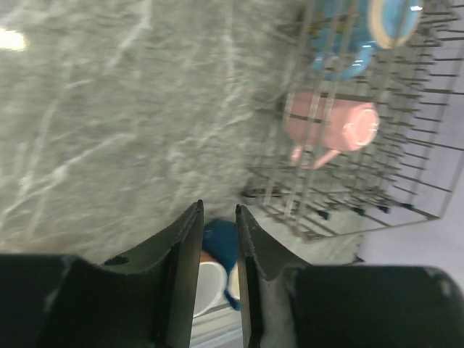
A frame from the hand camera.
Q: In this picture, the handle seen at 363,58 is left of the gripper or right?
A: Right
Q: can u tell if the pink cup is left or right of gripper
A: Right
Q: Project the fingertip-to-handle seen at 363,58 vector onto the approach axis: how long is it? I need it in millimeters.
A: Approximately 253 mm
